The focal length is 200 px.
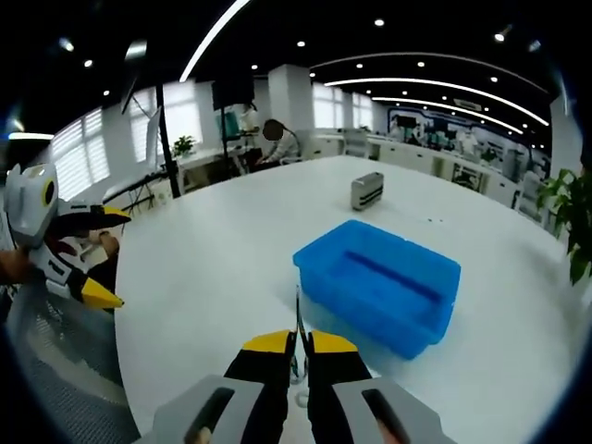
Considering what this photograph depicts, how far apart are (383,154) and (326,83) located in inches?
151.05

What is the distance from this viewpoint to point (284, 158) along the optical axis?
2.126 m

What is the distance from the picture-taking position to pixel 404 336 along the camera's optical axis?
13.5 centimetres

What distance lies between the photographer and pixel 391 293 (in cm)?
21.5

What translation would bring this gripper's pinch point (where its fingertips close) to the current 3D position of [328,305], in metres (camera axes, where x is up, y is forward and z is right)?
(-0.013, 0.075, 0.029)

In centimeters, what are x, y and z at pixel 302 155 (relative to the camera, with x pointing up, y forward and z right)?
(98.0, 223.4, 4.4)

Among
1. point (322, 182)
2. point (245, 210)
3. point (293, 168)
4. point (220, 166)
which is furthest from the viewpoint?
point (220, 166)

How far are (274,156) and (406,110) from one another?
5.063 metres

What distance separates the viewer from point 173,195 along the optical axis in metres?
0.760

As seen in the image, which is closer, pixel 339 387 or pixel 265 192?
pixel 339 387

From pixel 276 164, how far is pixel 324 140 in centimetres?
143.7

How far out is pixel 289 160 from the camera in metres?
2.139

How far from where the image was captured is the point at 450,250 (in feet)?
0.914

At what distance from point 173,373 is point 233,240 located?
244mm

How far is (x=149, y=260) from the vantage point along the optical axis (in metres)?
0.292

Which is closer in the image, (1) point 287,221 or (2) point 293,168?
(1) point 287,221

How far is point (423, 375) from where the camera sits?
12.2cm

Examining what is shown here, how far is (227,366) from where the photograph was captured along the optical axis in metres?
0.148

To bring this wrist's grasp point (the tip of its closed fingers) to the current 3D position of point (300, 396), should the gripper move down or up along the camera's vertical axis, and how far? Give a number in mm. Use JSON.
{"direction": "down", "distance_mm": 73}

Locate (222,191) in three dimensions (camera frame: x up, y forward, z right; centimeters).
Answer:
(14.5, 59.2, -24.7)

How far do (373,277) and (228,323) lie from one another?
0.189 meters

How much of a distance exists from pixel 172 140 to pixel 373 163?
4.231 meters

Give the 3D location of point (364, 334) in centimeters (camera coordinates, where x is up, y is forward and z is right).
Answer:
(-10.0, 17.4, 6.8)

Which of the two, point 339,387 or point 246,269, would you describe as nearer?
point 339,387

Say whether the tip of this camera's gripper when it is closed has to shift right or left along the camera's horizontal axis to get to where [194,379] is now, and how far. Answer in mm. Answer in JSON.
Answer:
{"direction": "left", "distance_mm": 103}

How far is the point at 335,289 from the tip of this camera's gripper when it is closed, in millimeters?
63

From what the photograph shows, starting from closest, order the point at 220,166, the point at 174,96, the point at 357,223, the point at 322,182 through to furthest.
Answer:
the point at 357,223 → the point at 322,182 → the point at 220,166 → the point at 174,96
